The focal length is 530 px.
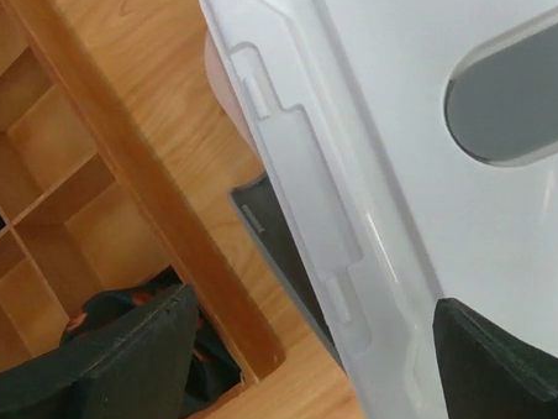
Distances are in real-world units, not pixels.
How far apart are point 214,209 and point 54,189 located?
10.1 centimetres

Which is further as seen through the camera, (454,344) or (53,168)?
(53,168)

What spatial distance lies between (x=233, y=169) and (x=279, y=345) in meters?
0.12

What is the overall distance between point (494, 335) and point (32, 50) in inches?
13.42

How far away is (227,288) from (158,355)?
227mm

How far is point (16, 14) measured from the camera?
35.6 cm

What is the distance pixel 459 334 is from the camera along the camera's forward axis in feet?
0.38

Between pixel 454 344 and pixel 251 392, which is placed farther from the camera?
pixel 251 392

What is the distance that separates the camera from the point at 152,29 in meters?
0.38

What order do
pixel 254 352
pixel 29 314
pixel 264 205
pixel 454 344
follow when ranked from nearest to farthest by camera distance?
pixel 454 344 < pixel 264 205 < pixel 254 352 < pixel 29 314

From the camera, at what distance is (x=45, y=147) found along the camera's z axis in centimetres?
40.4

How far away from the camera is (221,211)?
0.36 metres

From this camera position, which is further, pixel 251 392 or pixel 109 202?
pixel 109 202

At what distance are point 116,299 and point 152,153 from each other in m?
0.12

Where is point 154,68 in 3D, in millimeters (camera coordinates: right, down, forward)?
(-85, -96, 379)

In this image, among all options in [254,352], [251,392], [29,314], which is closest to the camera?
[254,352]

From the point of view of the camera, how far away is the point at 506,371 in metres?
0.09

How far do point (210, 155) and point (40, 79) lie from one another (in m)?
0.14

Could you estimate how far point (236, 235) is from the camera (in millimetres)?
360

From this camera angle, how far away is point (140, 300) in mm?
291

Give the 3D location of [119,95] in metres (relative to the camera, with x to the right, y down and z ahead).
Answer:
(-0.112, -0.079, 0.388)

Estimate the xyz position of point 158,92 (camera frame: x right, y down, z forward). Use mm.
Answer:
(-82, -80, 378)

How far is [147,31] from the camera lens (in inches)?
14.97
